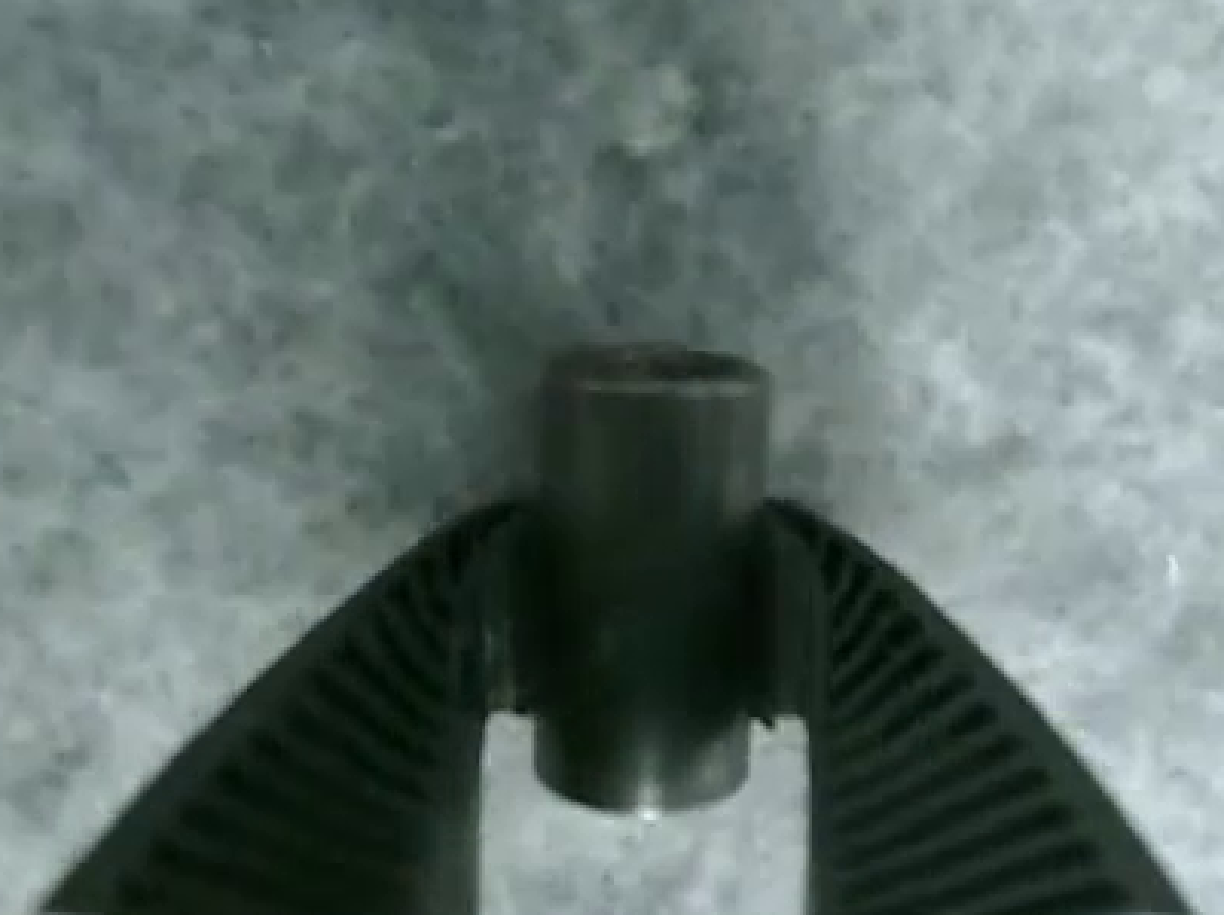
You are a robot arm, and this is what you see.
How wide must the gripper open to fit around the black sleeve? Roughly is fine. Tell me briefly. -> 0.02 m
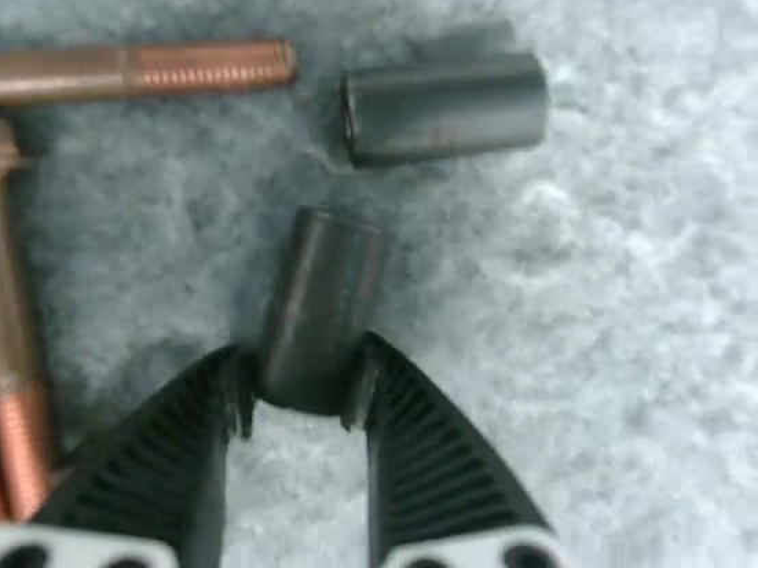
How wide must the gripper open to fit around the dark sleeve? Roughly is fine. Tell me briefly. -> 0.02 m
